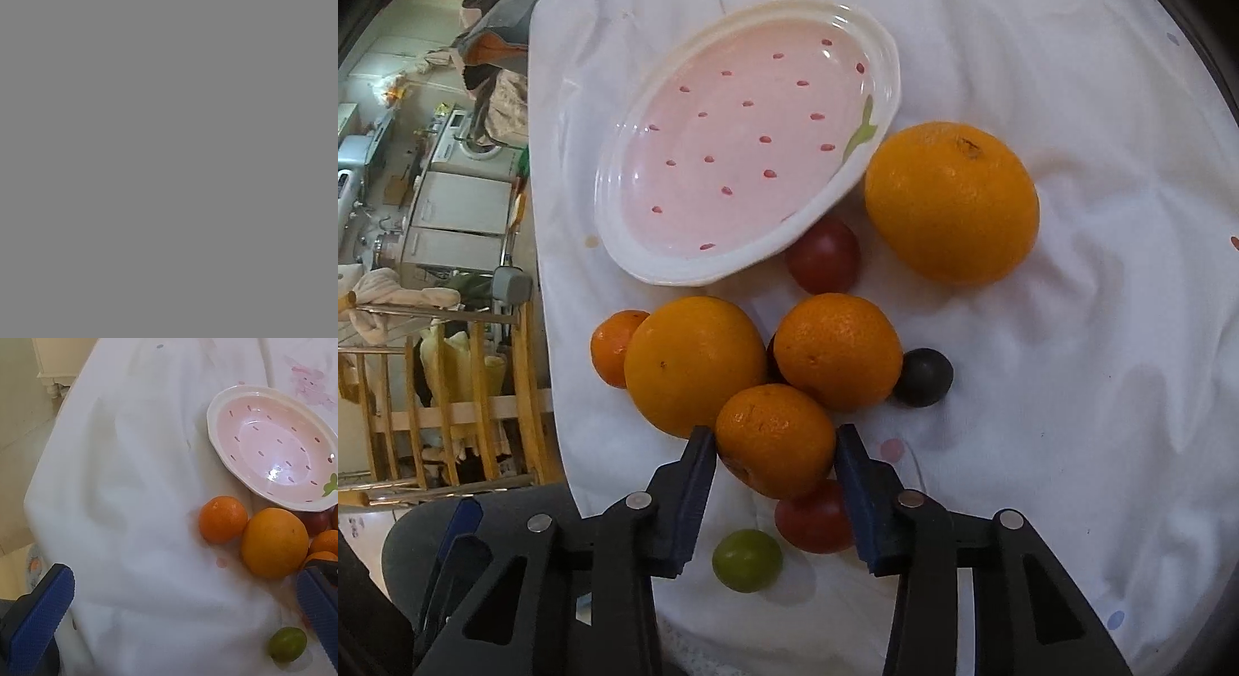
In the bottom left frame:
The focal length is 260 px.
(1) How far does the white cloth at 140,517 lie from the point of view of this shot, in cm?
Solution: 22.0
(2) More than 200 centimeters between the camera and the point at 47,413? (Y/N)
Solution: N.
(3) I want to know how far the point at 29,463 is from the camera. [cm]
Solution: 83.4
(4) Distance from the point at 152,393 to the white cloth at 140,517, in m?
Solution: 0.153
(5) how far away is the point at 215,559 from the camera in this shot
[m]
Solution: 0.223
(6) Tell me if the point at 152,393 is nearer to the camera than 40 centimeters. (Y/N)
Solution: Y.
